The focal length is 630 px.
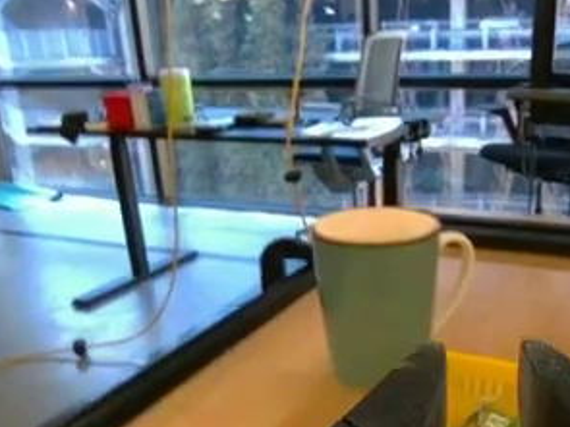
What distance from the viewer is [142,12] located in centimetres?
381.4

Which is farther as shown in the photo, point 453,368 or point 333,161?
point 333,161

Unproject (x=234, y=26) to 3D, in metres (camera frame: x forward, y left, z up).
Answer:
(3.552, 0.247, 1.001)

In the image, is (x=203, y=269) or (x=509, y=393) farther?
(x=203, y=269)

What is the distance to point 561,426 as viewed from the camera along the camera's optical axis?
0.232 feet

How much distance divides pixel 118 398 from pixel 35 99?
13.873 feet

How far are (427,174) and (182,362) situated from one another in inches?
115.36

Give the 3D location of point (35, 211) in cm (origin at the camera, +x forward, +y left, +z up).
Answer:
(426.6, 151.9, -0.1)

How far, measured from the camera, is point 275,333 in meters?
0.564

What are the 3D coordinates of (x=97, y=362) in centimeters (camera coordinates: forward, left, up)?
(230.0, 63.8, -52.3)

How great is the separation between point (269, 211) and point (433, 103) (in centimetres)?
115.4

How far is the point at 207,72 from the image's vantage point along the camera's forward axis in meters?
3.700

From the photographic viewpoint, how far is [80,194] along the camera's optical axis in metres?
4.381

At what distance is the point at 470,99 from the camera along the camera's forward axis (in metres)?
3.088

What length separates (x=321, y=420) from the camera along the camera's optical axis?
0.421 m

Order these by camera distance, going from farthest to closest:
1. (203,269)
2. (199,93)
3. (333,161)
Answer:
(199,93) > (203,269) > (333,161)

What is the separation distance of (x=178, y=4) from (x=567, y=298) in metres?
3.438

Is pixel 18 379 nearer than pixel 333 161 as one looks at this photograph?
Yes

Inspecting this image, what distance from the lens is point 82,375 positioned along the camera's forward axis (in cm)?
221.9

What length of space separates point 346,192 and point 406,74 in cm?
85.6

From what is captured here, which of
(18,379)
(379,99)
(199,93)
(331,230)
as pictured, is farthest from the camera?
(199,93)

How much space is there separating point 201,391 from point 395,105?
2.437m

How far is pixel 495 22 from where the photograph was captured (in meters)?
2.939
